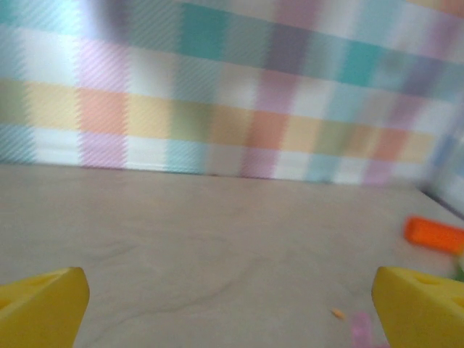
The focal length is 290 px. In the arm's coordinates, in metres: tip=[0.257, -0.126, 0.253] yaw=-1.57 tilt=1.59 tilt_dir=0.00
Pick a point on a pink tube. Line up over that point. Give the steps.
Pink tube: pixel (359, 328)
Where the gripper would land: below the picture
Gap right in the picture ≈ 0.221 m
Gap up in the picture ≈ 0.183 m
Picture right, in the arm's axes = (cos(yaw), sin(yaw)) = (cos(-1.57), sin(-1.57)) = (0.001, -1.000)
Picture up, in the arm's axes = (-sin(yaw), cos(yaw)) = (1.000, 0.001)
Move = gap right × picture right + gap up × picture up = 0.221 × (0.001, -1.000) + 0.183 × (1.000, 0.001) = (0.183, -0.221) m
Goal = tip + move = (0.257, -0.126) + (0.183, -0.221) = (0.440, -0.347) m
Length of the move = √(0.183² + (-0.221)²) = 0.287 m
Lined up before the move (within 0.02 m)? 0.287 ≥ 0.02, so no
